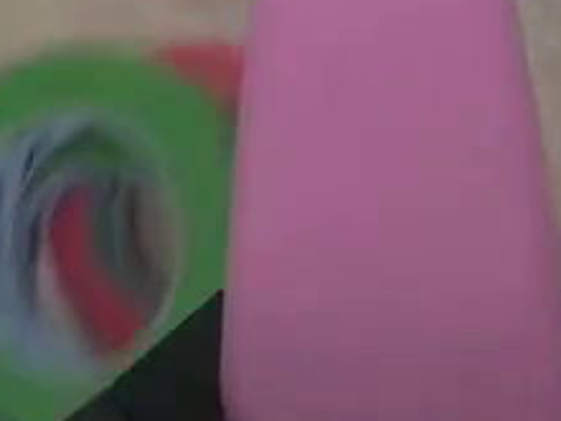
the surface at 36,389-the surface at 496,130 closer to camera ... the surface at 496,130
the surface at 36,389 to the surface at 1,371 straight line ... 0.6 inches
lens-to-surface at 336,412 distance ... 2.8 inches
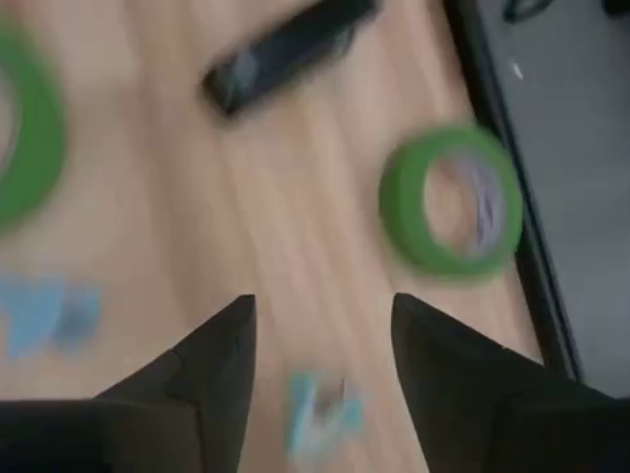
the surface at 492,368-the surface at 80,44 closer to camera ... the surface at 492,368
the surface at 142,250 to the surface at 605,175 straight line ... 88.9 inches
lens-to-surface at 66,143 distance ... 8.6 inches
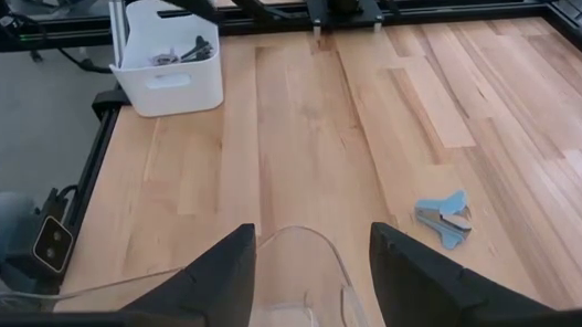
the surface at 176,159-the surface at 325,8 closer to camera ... the surface at 176,159
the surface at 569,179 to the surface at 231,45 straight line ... 20.5 inches
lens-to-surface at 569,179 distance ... 16.4 inches
